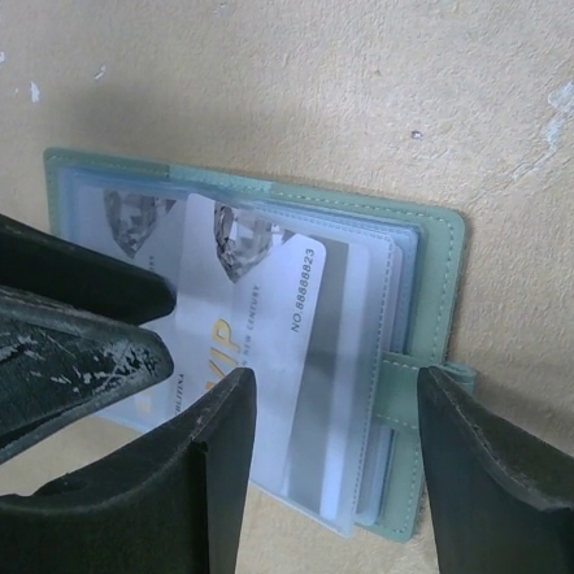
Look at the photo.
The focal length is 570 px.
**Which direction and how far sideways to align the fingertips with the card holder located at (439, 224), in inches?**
Right: 1.1 inches.

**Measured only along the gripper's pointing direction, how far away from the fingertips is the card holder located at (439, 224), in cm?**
3.0 centimeters.

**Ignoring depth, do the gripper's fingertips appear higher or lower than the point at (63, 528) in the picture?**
Higher.

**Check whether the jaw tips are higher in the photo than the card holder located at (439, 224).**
No.

